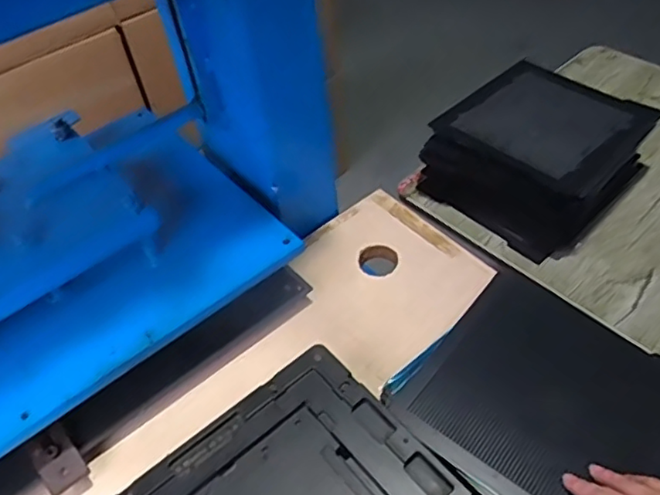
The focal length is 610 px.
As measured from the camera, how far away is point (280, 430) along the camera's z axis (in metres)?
0.585

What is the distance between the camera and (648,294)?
2.609 feet

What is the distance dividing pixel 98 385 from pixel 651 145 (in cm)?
90.8

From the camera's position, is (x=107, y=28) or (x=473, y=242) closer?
(x=473, y=242)

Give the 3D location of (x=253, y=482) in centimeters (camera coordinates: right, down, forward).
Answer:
(-7.0, 21.3, 55.9)

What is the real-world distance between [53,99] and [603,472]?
4.210 ft

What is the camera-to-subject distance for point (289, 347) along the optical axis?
0.704m

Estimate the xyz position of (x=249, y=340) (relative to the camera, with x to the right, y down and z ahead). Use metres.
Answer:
(-0.094, 0.108, 0.716)

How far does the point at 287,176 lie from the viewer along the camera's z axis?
75.9 centimetres

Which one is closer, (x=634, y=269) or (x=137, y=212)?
(x=137, y=212)

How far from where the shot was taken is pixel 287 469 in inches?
22.21

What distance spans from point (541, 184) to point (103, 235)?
1.783 feet

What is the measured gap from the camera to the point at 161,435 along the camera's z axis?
0.651 m

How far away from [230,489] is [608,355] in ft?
1.359

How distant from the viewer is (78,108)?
136.7 cm

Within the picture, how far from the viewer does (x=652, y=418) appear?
631 millimetres

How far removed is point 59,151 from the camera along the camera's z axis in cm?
71.3

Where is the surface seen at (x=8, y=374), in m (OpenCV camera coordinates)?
(-0.312, 0.123, 0.599)

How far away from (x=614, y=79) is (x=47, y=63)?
1.157m

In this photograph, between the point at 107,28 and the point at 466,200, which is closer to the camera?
the point at 466,200

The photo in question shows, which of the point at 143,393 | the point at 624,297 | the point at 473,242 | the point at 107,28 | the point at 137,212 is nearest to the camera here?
the point at 137,212

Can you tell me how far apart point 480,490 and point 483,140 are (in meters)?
0.468

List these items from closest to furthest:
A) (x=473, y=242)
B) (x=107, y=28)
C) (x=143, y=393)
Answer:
(x=143, y=393) < (x=473, y=242) < (x=107, y=28)
